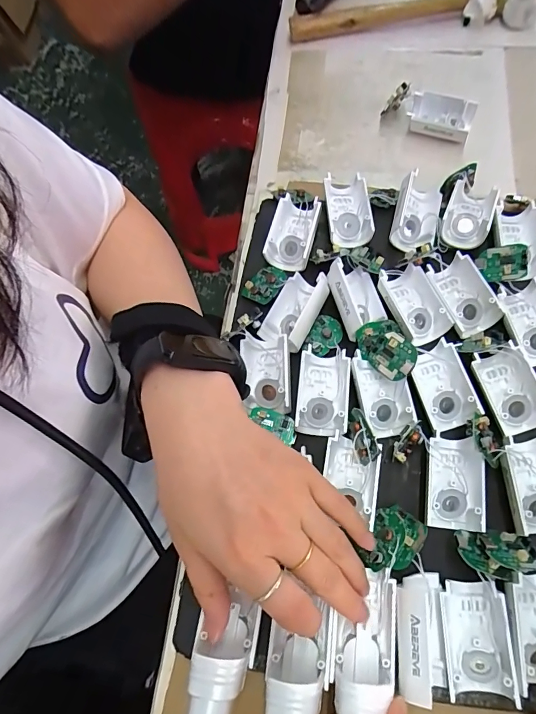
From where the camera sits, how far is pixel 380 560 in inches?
8.97

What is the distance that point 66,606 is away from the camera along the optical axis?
347 millimetres

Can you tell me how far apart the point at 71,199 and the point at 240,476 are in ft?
0.670

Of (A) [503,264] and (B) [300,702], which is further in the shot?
(A) [503,264]

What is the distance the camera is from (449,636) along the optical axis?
209 millimetres

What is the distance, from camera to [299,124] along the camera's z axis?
0.408 m

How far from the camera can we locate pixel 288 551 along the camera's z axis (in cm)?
19.5

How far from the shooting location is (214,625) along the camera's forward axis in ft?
0.684

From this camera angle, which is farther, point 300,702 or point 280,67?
point 280,67

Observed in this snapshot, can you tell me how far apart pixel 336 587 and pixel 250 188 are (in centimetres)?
33.7

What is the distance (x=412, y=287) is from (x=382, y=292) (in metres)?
0.027

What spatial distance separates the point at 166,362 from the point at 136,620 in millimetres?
345

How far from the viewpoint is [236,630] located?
228 millimetres

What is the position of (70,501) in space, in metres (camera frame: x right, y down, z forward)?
(-0.114, 0.086, 0.254)

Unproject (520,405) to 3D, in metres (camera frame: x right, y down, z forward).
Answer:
(0.169, 0.032, 0.249)

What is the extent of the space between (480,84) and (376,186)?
190 mm

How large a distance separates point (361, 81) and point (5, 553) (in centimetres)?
47.2

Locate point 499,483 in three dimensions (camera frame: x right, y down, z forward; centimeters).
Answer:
(14.6, 8.0, 23.4)

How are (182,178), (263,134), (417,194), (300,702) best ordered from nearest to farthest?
(300,702) < (417,194) < (263,134) < (182,178)

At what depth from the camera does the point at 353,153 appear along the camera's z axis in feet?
1.303

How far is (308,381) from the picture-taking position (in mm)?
286

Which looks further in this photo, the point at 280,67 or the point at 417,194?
the point at 280,67

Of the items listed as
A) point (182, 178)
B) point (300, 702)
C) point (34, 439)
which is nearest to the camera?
point (300, 702)
